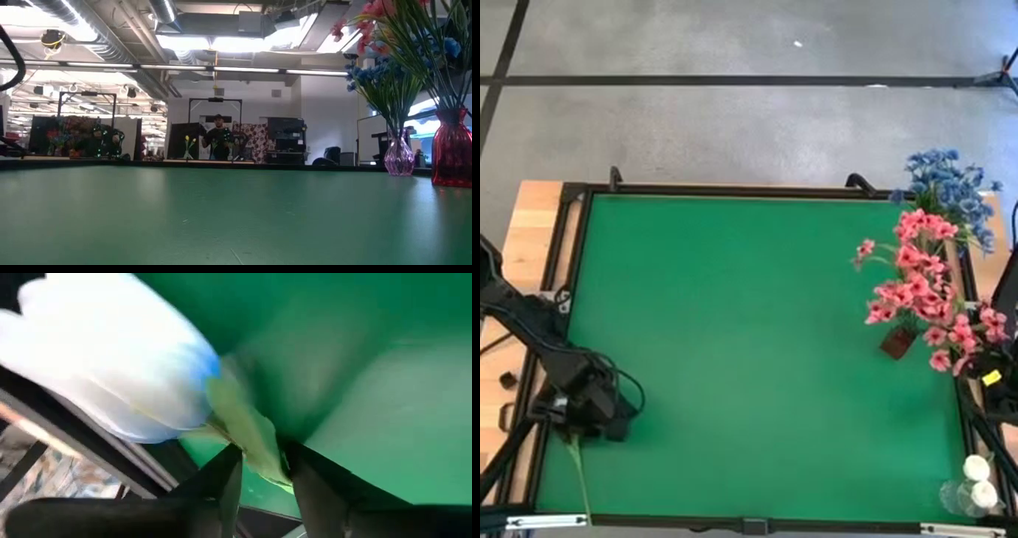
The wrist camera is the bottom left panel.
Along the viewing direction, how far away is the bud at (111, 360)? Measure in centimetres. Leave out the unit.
9.3

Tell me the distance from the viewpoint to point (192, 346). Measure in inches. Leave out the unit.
3.5

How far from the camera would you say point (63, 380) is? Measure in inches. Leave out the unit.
3.9

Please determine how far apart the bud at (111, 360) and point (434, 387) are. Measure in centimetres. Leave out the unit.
11.0

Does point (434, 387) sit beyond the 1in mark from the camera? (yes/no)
Yes

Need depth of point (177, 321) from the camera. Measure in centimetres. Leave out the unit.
8.5

